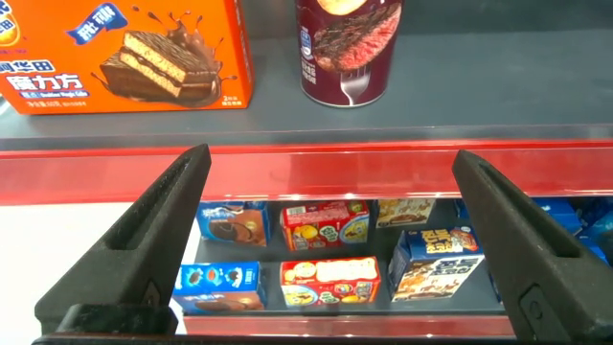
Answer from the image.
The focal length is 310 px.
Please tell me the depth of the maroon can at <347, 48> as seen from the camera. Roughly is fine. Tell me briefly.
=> From the viewpoint of this photo, the maroon can at <347, 48> is 19cm away.
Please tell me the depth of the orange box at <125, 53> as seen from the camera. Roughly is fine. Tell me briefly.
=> From the viewpoint of this photo, the orange box at <125, 53> is 20cm away.
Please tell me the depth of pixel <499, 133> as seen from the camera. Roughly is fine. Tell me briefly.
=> From the viewpoint of this photo, pixel <499, 133> is 21cm away.
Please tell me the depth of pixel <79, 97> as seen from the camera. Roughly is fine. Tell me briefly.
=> From the viewpoint of this photo, pixel <79, 97> is 22cm away.
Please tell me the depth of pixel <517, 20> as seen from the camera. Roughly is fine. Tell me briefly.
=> From the viewpoint of this photo, pixel <517, 20> is 29cm away.
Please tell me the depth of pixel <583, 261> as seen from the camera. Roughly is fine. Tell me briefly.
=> From the viewpoint of this photo, pixel <583, 261> is 8cm away.
